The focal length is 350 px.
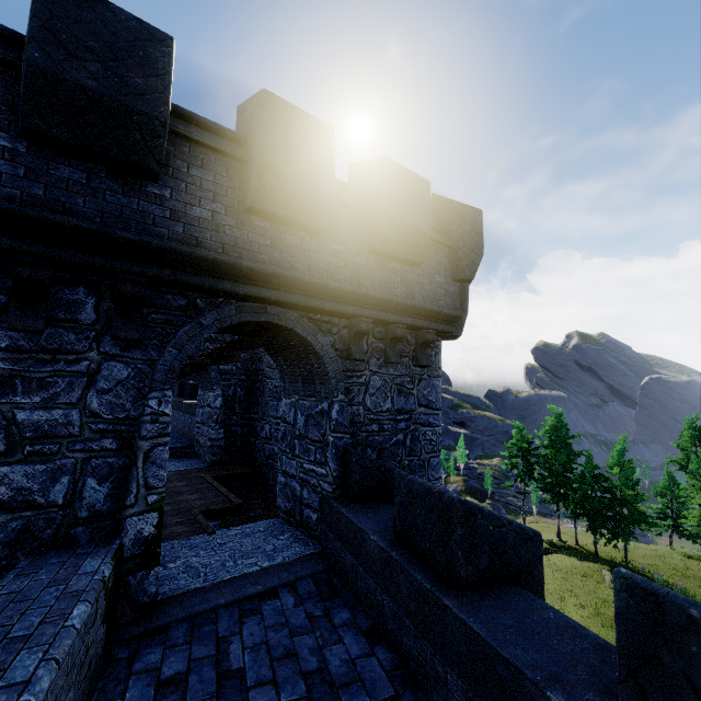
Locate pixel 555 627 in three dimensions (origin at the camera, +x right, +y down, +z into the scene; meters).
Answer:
(1.79, 2.40, 3.05)

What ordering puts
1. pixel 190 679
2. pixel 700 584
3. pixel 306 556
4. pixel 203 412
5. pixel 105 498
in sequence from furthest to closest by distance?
pixel 700 584, pixel 203 412, pixel 306 556, pixel 105 498, pixel 190 679

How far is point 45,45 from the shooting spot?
3.75 metres

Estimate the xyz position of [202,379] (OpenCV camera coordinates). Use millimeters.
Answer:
(-6001, 1174, 14172)

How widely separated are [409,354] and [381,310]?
149cm

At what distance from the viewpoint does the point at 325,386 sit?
6.93 meters

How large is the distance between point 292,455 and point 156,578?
3.43 m

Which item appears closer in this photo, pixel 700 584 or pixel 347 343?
pixel 347 343

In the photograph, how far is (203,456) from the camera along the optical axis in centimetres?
1335

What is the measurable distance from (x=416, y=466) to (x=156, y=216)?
701 cm

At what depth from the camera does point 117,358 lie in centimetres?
479

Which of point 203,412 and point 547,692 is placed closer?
point 547,692

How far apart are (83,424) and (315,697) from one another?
4.12 meters

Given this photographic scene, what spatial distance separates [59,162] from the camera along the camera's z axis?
4.17 metres

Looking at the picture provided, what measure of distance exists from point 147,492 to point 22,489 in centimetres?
131

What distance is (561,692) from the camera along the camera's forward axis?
2379 millimetres

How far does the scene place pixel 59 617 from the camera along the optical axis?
3047mm

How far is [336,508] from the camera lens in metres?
6.00

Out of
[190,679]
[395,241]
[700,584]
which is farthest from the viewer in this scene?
[700,584]

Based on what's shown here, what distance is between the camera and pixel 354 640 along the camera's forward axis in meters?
4.28

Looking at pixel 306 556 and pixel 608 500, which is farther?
pixel 608 500

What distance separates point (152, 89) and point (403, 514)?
20.5 ft

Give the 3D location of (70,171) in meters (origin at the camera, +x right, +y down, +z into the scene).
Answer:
(-3.38, -2.16, 4.23)
